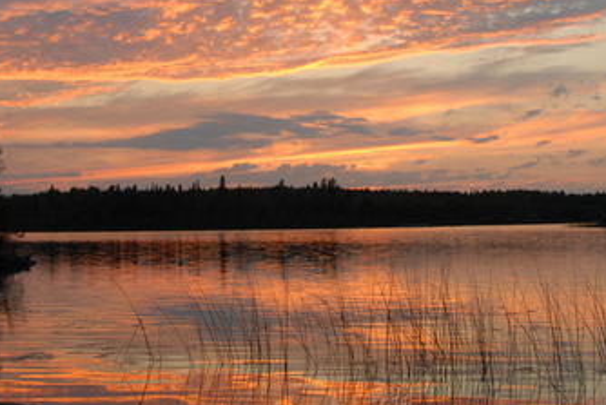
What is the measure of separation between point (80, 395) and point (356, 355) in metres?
6.90

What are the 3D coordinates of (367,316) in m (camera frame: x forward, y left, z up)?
(28.73, -2.05, -3.63)

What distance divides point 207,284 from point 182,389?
2721cm

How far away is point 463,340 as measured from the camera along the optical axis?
22779 mm

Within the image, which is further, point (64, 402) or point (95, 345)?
point (95, 345)

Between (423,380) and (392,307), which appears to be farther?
(392,307)

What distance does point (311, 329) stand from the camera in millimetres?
25880

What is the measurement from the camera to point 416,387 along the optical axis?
1750 centimetres

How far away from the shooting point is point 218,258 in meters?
70.8

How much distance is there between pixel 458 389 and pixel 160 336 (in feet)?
35.1

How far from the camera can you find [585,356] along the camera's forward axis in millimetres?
20278

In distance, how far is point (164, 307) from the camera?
33.7m

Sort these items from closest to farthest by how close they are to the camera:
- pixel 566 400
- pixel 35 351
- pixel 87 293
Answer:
1. pixel 566 400
2. pixel 35 351
3. pixel 87 293

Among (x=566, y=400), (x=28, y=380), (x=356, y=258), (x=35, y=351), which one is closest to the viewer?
(x=566, y=400)

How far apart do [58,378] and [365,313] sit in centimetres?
1284

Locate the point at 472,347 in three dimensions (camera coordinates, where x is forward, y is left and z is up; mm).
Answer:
(21794, -4076, -3474)

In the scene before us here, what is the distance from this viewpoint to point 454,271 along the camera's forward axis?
4770 centimetres

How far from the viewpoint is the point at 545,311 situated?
29153 millimetres

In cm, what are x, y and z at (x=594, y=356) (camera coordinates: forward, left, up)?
(2022, -647, -341)

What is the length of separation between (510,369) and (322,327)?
8268mm

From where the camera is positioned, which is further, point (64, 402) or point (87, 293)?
point (87, 293)

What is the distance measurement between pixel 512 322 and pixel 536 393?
32.4 feet

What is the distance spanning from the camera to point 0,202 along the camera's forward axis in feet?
254
